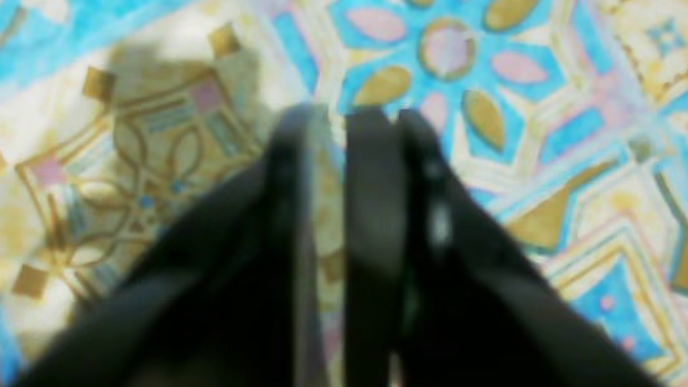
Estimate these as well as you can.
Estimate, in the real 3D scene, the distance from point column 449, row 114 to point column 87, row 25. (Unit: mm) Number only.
101
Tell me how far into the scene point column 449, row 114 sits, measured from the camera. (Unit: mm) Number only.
189
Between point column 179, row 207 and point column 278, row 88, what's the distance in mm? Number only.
42
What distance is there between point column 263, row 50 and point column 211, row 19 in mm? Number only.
16
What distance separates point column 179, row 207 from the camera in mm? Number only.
180
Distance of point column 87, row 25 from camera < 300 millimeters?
Yes.
